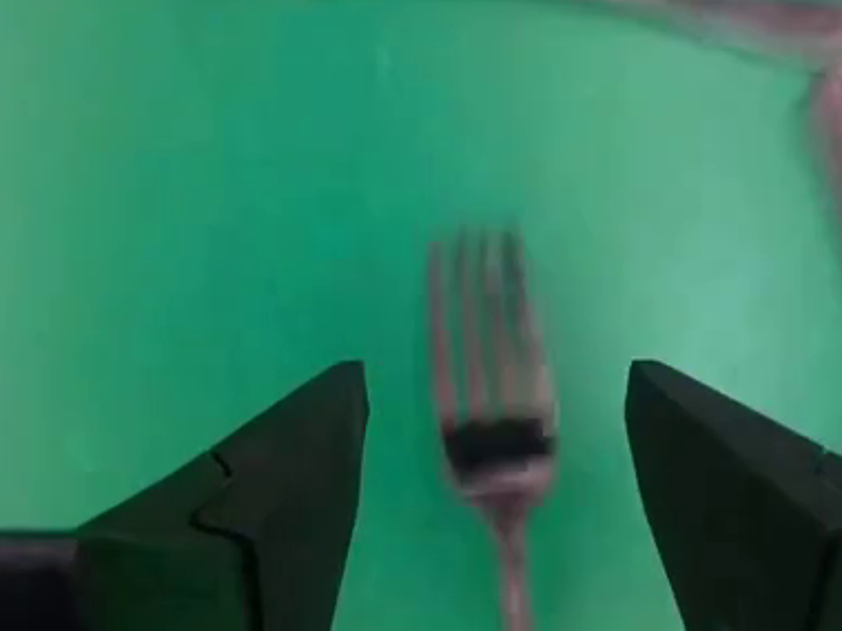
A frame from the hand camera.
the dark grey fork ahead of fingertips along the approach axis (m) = 0.055
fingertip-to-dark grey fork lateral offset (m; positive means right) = +0.006
